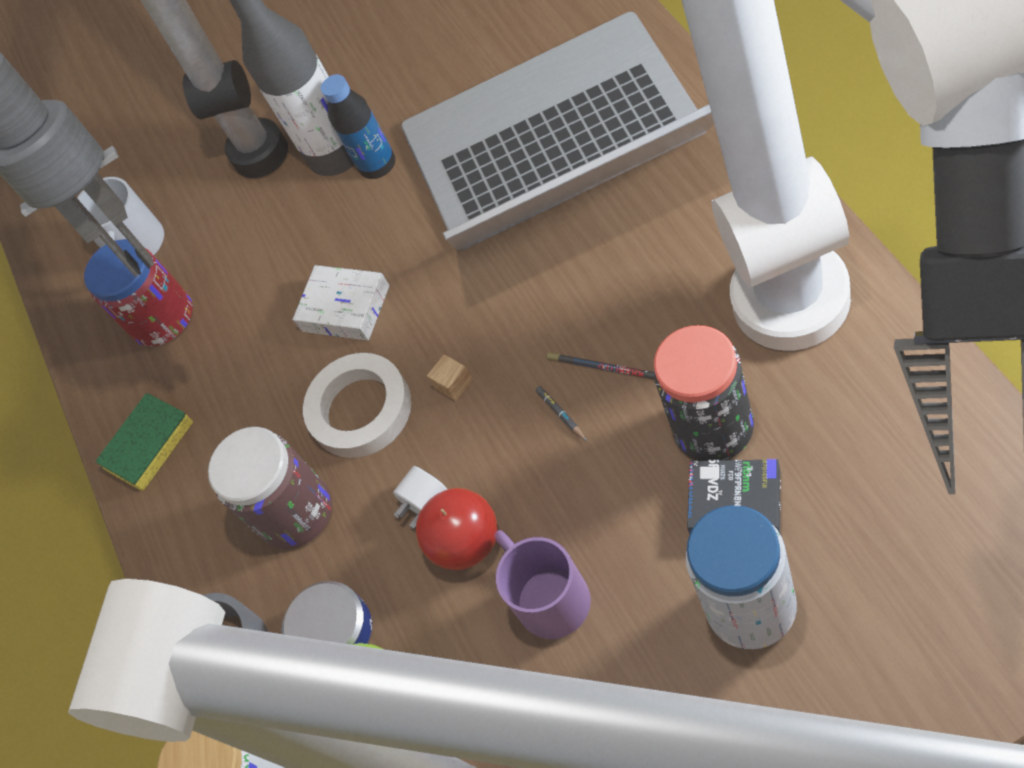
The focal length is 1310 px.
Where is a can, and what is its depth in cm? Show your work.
Location: (328, 614)
Endpoints: (289, 605), (370, 617)
Size in pixels = sqrt((370 - 289)**2 + (617 - 605)**2) = 82 px
Real size ~ 8.3 cm
Depth = focal length * real size / size in pixels = 1310 * 8.3 / 82 = 132.6 cm
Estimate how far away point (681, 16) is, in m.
2.492
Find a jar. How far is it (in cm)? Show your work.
Location: (139, 298)
Endpoints: (98, 251), (179, 332)
Size in pixels = sqrt((179 - 98)**2 + (332 - 251)**2) = 115 px
Real size ~ 13.0 cm
Depth = focal length * real size / size in pixels = 1310 * 13.0 / 115 = 148.1 cm
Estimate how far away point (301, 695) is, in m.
0.604
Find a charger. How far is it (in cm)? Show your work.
Location: (416, 492)
Endpoints: (398, 518), (431, 476)
Size in pixels = sqrt((431 - 398)**2 + (518 - 476)**2) = 53 px
Real size ~ 5.5 cm
Depth = focal length * real size / size in pixels = 1310 * 5.5 / 53 = 135.9 cm
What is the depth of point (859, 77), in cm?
231.4
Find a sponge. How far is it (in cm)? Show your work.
Location: (144, 441)
Endpoints: (118, 477), (170, 405)
Size in pixels = sqrt((170 - 118)**2 + (477 - 405)**2) = 89 px
Real size ~ 9.7 cm
Depth = focal length * real size / size in pixels = 1310 * 9.7 / 89 = 142.8 cm
